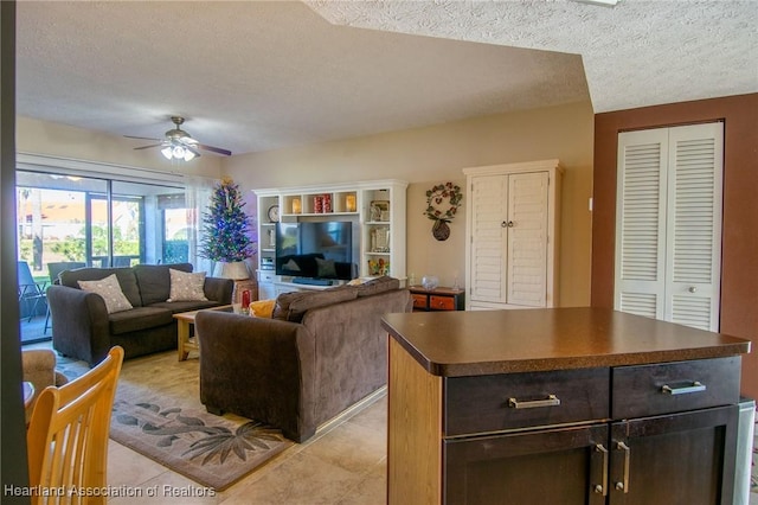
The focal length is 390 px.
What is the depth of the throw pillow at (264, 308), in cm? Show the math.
Opposite edges: (249, 306), (275, 306)
Physical span: about 18.8 cm
Span in pixels = 275 - 249 = 26 px
Distance = focal length * physical span / span in pixels = 390 * 18.8 / 26 = 282.0 cm
